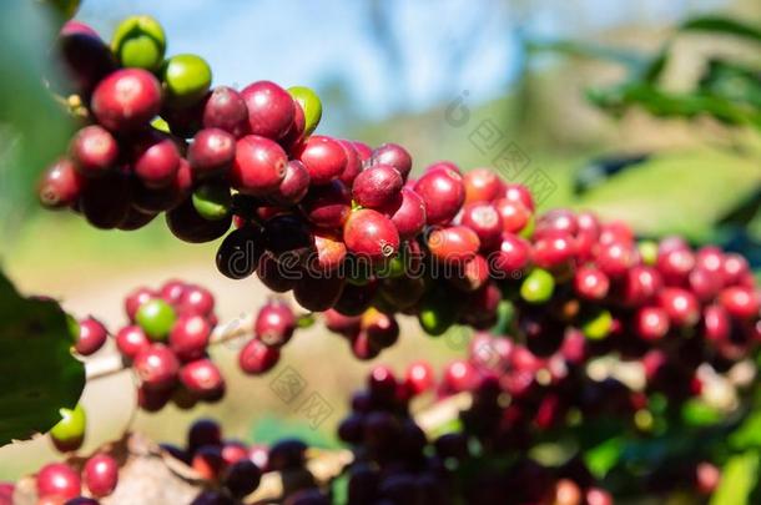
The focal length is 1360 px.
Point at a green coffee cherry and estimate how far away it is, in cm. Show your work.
Position in the image: (139, 43)
Endpoints: (120, 23), (160, 64)
Size in pixels = sqrt((160 - 120)^2 + (64 - 23)^2) = 57 px
Physical size ≈ 1.2 cm
Distance = focal length * physical size / size in pixels = 1360 * 1.2 / 57 = 28.6 cm
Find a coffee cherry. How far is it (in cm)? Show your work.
Position in the image: (126, 100)
Endpoints: (94, 114), (159, 85)
Size in pixels = sqrt((159 - 94)^2 + (114 - 85)^2) = 71 px
Physical size ≈ 1.5 cm
Distance = focal length * physical size / size in pixels = 1360 * 1.5 / 71 = 28.7 cm
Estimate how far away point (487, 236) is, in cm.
39.8
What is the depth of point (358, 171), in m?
0.343
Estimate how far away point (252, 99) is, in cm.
31.3
